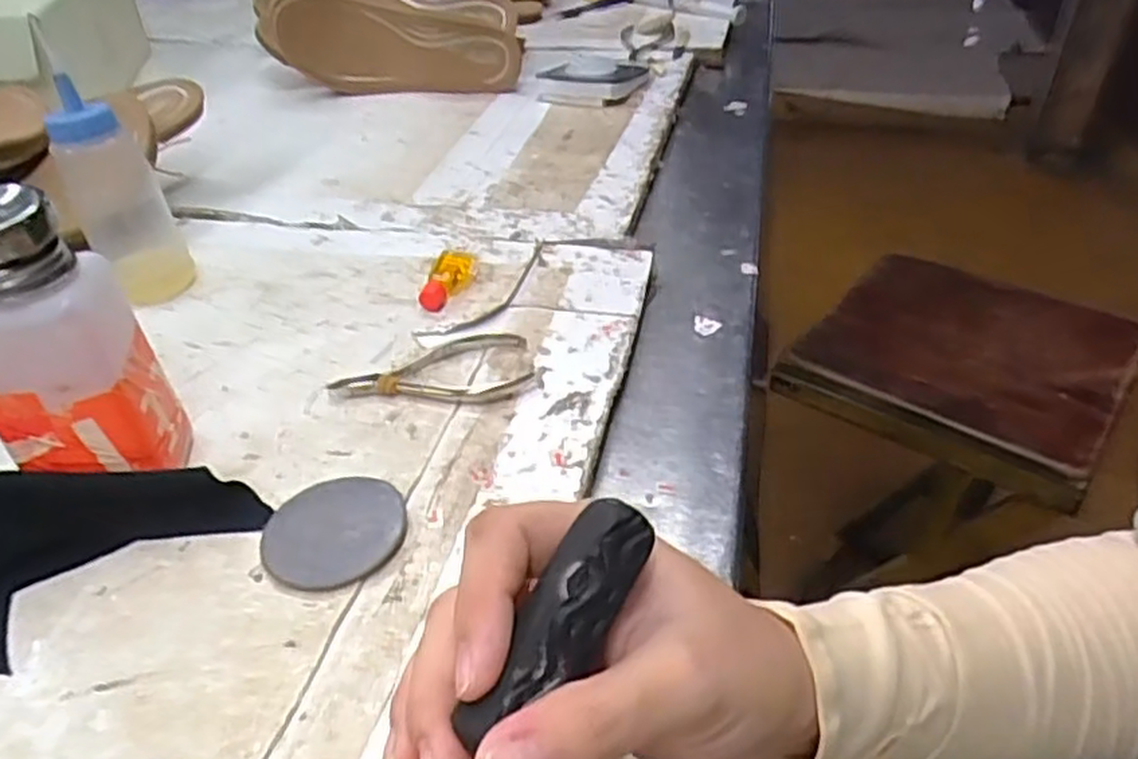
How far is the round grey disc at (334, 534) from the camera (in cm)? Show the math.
Edge pixels: (261, 534), (405, 534)
Actual size ≈ 6.0 cm
Apparent size = 405 - 261 = 144 px
Focal length ≈ 790 px
Distance = focal length · actual size / apparent size = 790 · 6.0 / 144 = 32.9 cm
